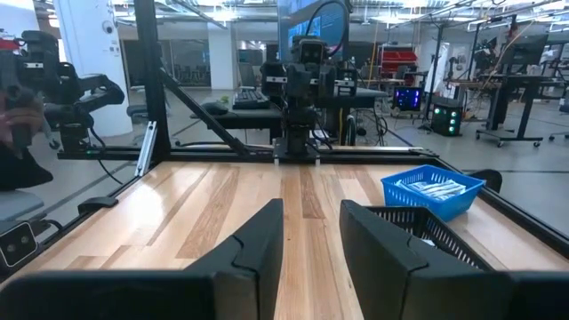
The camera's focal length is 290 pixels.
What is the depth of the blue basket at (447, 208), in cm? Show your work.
True span ≈ 15.1 cm
Edge pixels: (382, 178), (472, 202)
Span in pixels = √((472 - 382)² + (202 - 178)²) = 93 px
Distance = focal length × true span / span in pixels = 290 × 15.1 / 93 = 47.1 cm
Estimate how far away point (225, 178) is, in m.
0.650
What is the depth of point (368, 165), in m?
0.753
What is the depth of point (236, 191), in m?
0.582
